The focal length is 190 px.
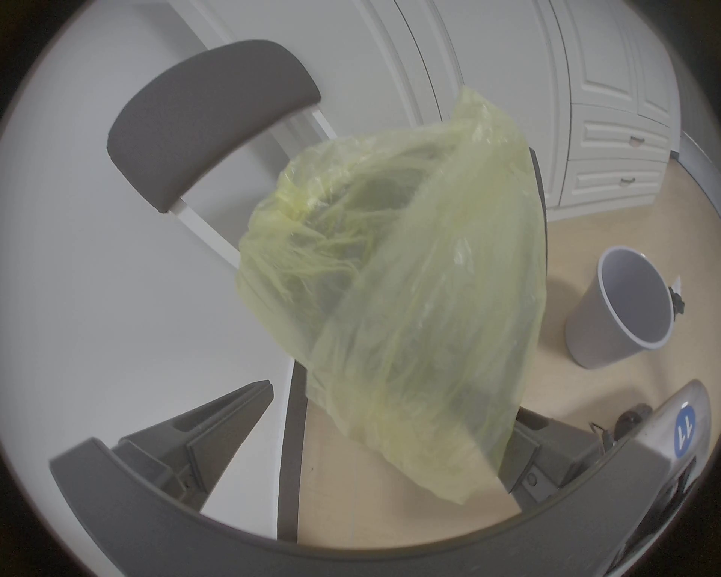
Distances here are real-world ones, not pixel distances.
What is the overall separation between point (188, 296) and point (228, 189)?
1.091 ft

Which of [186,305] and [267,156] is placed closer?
[186,305]

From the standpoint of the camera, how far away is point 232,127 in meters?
0.214

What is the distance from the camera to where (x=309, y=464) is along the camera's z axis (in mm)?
473

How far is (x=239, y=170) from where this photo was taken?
498 millimetres

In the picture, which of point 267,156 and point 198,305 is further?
point 267,156

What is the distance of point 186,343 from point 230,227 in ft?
1.116

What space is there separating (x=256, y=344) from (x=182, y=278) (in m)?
0.266

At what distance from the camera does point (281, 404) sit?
0.524m

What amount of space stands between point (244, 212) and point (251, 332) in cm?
36.7

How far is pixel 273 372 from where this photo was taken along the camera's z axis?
540 millimetres

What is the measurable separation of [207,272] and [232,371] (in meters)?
0.259

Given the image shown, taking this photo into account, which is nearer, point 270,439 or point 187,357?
point 187,357

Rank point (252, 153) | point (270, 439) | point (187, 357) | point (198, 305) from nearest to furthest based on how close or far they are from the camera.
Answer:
point (187, 357) < point (198, 305) < point (270, 439) < point (252, 153)

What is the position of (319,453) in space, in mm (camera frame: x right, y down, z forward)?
(-126, 508, 484)

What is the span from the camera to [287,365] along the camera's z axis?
59.3cm

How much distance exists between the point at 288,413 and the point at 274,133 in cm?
80.5

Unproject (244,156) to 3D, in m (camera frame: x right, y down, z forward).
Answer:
(-0.383, -0.438, 0.505)

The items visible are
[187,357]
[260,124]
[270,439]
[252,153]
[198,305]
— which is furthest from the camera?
[252,153]

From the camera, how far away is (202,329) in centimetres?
37.7

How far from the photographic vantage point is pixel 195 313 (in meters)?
0.368

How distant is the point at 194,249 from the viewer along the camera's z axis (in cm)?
37.0

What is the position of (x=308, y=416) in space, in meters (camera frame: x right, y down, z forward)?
(-0.176, 0.429, 0.573)
